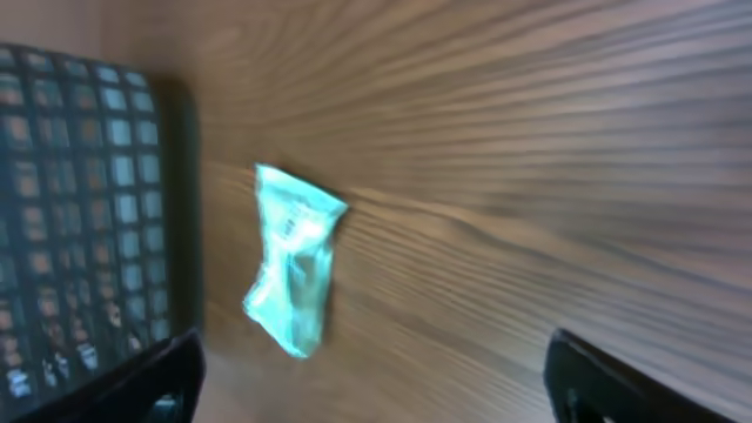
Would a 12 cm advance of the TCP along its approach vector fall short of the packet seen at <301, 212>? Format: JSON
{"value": true}

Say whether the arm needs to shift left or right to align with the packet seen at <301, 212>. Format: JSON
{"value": "left"}

